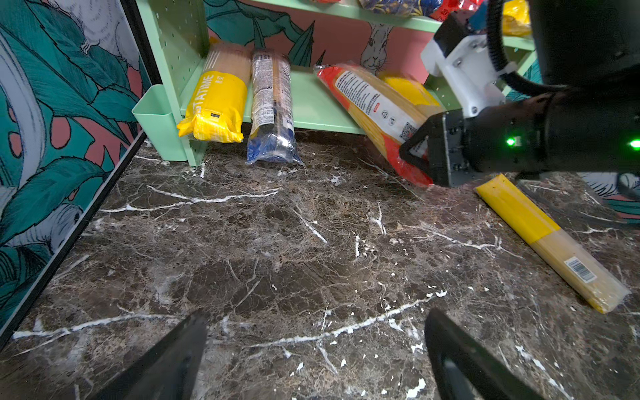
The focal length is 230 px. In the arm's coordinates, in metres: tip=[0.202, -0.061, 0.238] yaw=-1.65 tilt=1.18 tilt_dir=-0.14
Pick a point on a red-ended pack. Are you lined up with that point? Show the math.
Red-ended pack: pixel (363, 100)
Where the gripper would land if lowered vertically: (279, 373)
Error right in the picture ≈ 0.094 m
Error up in the picture ≈ 0.311 m
Picture right, in the arm's axes = (cos(yaw), sin(yaw)) = (cos(-1.65), sin(-1.65)) = (-0.079, -0.997)
Picture up, in the arm's axes = (-sin(yaw), cos(yaw)) = (0.997, -0.079)
Move = error right × picture right + error up × picture up = 0.094 × (-0.079, -0.997) + 0.311 × (0.997, -0.079) = (0.303, -0.118) m
New position = tip + move = (0.202, -0.061) + (0.303, -0.118) = (0.505, -0.179) m
Distance to move = √(0.303² + (-0.118)²) = 0.325 m
Lined up (within 0.02 m)? 0.325 ≥ 0.02, so no
